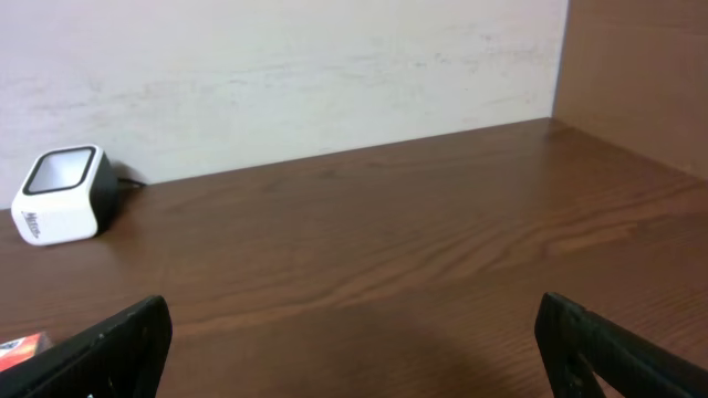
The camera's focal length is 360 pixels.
In the comparison between the scanner at <61, 194> and the wooden side panel at <641, 76>, the closer to the camera is the scanner.
Out of pixel <59, 285> and pixel <357, 77>, the one further from the camera is pixel <357, 77>.
Out of pixel <240, 166> and pixel <233, 276>, the one further from the camera is pixel <240, 166>.
The distance between the lens and pixel <32, 212> is 0.416 m.
Measured point to point, the scanner at <61, 194> and the wooden side panel at <641, 76> are 0.770 m apart.
Pixel <632, 119> lies at roughly 0.518 m from the camera.
